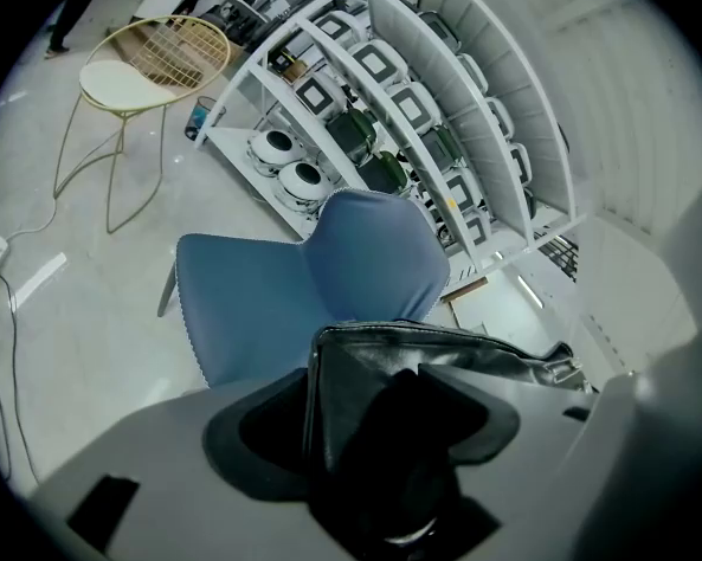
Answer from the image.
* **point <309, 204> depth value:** 1187 mm
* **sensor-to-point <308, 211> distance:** 1215 mm
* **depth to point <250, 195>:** 1105 mm
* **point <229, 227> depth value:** 900 mm
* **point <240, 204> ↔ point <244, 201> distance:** 43 mm
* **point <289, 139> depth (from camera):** 1100 mm
